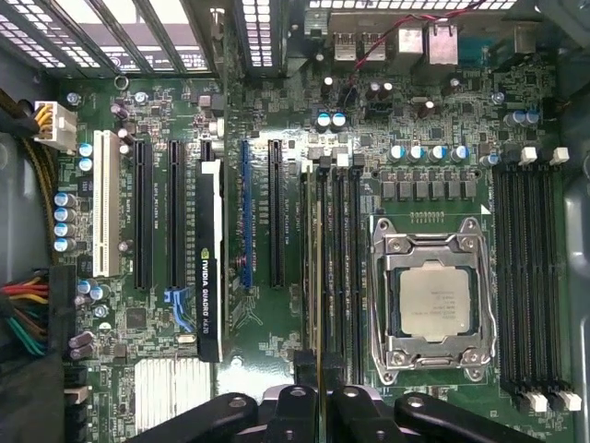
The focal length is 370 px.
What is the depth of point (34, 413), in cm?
17.3
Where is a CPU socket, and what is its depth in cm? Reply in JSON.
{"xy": [433, 303], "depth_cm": 22.2}
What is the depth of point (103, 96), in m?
0.228
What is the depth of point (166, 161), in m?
0.226
